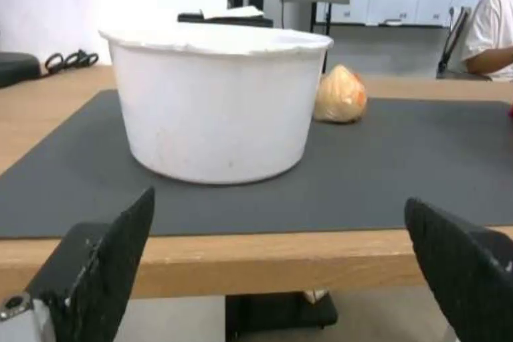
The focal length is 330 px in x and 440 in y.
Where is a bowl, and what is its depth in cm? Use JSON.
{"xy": [217, 98], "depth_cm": 25.7}
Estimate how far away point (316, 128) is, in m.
0.453
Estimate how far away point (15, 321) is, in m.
0.072
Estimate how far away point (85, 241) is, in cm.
9.4
